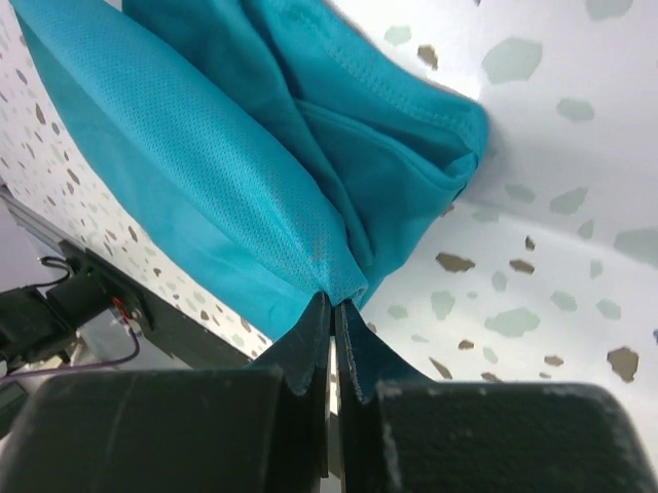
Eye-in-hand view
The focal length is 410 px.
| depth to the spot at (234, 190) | 0.148 m |
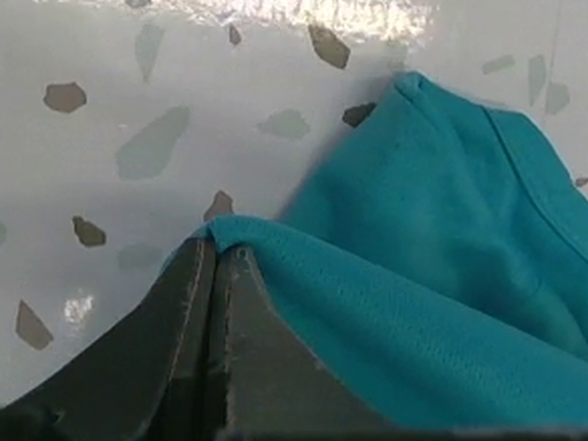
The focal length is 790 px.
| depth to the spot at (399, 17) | 0.216 m |
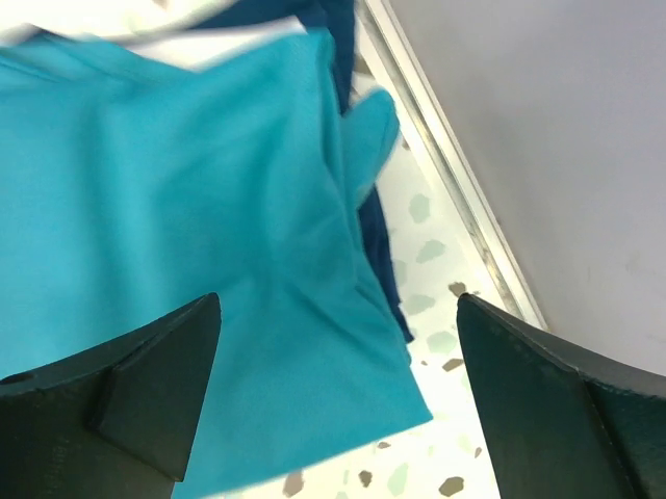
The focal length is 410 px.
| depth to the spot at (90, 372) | 0.078 m |
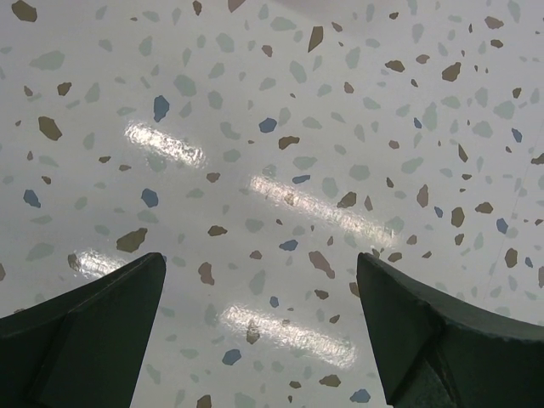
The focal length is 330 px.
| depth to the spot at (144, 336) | 0.126 m |
